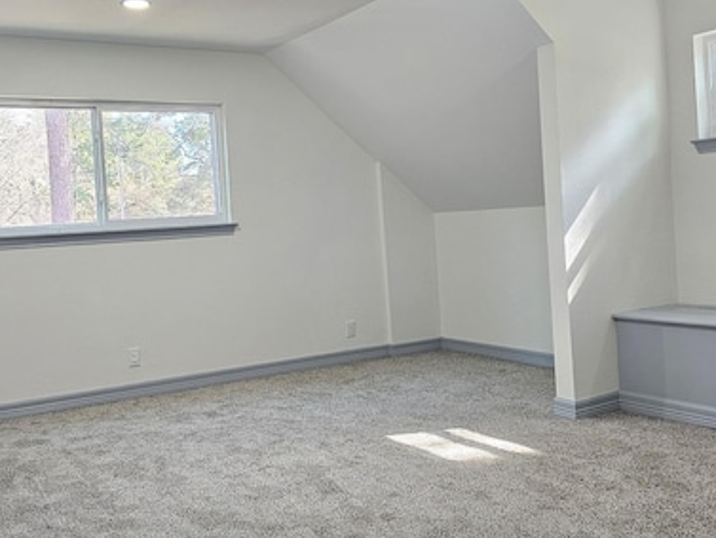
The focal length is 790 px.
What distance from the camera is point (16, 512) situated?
310 centimetres

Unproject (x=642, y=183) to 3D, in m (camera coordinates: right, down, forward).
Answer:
(1.54, -0.47, 4.33)

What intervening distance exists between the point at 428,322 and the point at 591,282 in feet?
7.64

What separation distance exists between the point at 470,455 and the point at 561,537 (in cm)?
93

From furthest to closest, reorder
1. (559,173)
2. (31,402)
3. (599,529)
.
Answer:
(31,402) → (559,173) → (599,529)

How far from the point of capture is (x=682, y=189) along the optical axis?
14.5 ft

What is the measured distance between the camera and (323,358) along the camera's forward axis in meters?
5.87

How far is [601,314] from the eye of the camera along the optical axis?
417 cm

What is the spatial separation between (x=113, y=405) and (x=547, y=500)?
295cm

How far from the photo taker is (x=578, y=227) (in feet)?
13.2

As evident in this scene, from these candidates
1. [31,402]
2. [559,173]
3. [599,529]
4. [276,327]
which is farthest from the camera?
[276,327]

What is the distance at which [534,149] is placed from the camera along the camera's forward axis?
189 inches

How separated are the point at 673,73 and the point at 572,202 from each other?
1073 millimetres

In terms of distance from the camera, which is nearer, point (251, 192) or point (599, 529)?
point (599, 529)

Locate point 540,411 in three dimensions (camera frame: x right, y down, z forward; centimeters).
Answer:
(96, 75, 425)

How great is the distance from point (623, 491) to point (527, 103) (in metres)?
2.28

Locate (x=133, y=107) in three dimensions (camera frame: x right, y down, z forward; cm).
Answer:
(-148, -107, 515)

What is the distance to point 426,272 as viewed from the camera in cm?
631

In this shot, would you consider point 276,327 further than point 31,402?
Yes

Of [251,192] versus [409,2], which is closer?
[409,2]

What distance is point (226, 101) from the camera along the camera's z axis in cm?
546

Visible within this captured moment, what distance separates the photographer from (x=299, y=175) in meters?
5.76

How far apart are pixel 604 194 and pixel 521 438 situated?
1336 mm
